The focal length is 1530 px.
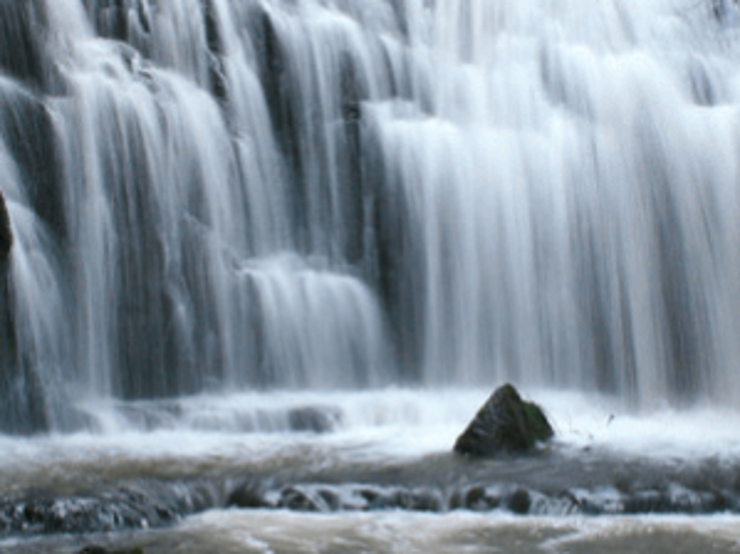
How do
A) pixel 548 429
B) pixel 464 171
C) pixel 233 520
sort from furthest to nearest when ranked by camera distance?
pixel 464 171
pixel 548 429
pixel 233 520

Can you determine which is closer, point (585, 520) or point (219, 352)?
point (585, 520)

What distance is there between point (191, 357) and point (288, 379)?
73cm

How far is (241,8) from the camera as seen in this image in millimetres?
12293

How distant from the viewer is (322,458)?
966 cm

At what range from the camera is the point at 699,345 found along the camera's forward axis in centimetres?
1189

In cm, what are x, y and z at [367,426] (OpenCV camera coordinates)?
(-2, 103, 1070)

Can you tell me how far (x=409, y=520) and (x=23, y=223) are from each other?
4.04 metres

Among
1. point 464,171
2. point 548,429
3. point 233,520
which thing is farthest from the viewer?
point 464,171

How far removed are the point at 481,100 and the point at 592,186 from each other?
1.19 meters

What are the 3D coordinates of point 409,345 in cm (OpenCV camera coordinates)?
(30, 51, 1178)

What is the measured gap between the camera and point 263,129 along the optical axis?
12.1 metres

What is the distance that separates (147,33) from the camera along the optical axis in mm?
11894

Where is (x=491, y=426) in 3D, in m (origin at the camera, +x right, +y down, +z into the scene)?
(0.77, 0.95, 9.87)

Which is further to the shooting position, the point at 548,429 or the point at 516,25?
the point at 516,25

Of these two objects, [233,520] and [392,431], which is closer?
[233,520]

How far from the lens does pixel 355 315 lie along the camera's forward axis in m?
11.7

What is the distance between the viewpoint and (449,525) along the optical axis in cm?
832

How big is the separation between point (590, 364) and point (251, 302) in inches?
104

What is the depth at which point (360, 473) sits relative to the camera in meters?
9.22

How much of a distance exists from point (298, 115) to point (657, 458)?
4145mm

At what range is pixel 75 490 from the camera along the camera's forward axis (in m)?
8.46

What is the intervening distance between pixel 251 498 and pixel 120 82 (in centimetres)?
420
